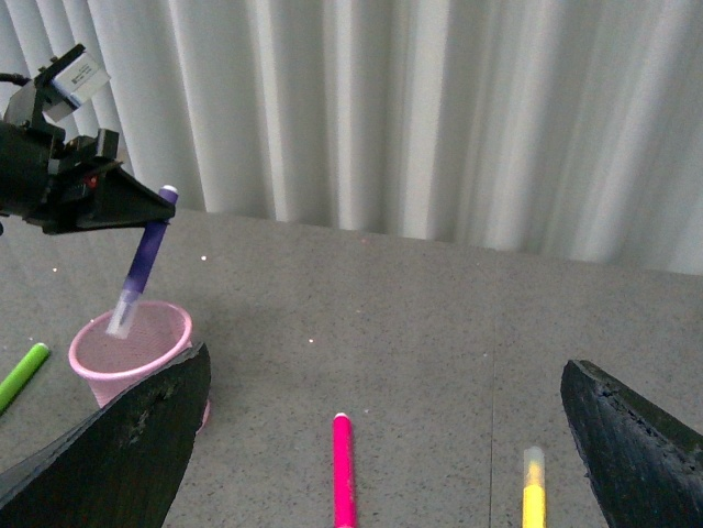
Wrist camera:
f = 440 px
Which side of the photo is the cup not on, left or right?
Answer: right
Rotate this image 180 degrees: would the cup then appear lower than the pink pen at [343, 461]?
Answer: yes
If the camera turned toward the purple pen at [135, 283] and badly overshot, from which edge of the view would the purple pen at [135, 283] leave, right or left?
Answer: right
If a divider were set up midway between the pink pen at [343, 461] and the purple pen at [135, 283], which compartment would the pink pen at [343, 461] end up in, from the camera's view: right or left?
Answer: right
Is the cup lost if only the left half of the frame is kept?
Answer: no
